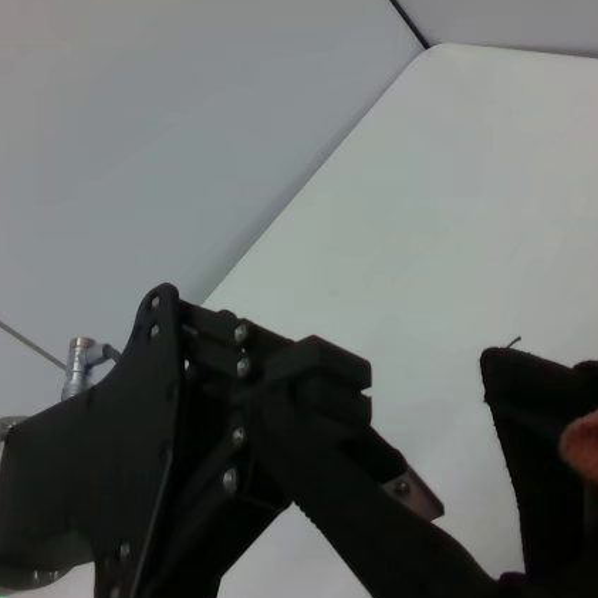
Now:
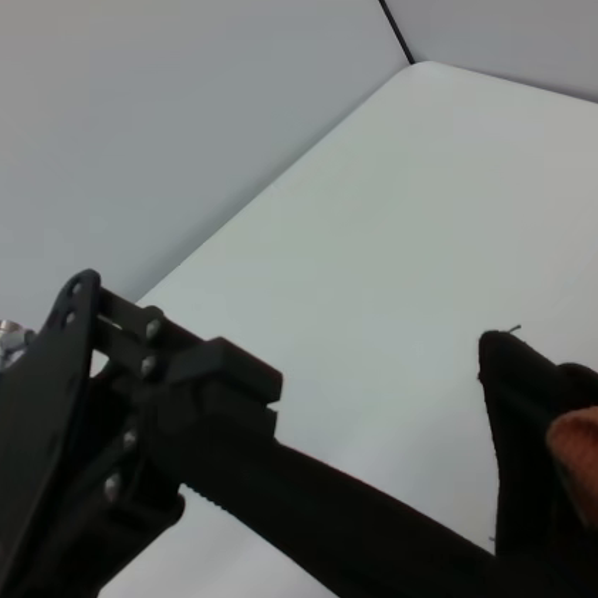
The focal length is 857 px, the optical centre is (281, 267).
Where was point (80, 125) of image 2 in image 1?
[106, 158]
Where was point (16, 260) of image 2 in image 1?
[65, 296]
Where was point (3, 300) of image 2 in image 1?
[58, 335]
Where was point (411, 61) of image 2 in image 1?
[425, 46]
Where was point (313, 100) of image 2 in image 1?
[331, 99]
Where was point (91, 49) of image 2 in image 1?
[107, 83]
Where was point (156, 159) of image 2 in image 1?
[185, 180]
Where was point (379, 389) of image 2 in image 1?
[420, 378]
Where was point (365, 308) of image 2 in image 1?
[400, 299]
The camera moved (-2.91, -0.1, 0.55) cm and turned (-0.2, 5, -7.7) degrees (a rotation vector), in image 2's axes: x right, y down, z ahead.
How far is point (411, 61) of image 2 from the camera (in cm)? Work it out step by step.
Match in image 1: (425, 46)
Lens distortion: small
Corrected for the turn = (425, 46) rotated by (0.2, -5, 7.7) degrees = (377, 62)
Parallax in x = 377 - 411 = -34 px
Pixels from centre = 377 - 281 = 96 px
Depth = (focal length * move right - pixels from centre * move ahead) / parallax = (857 * (-2.91) - 96 * 0.55) / (-34) = (-2493.87 - 52.8) / (-34) = -2546.67 / (-34) = 74.9 cm
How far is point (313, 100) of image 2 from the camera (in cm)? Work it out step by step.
Match in image 1: (331, 99)
Lens distortion: small
Corrected for the turn = (331, 99) rotated by (0.2, -5, 7.7) degrees = (279, 99)
Parallax in x = 279 - 313 = -34 px
Pixels from centre = 279 - 281 = -2 px
Depth = (focal length * move right - pixels from centre * move ahead) / parallax = (857 * (-2.91) - (-2) * 0.55) / (-34) = (-2493.87 - (-1.1)) / (-34) = -2492.77 / (-34) = 73.3 cm
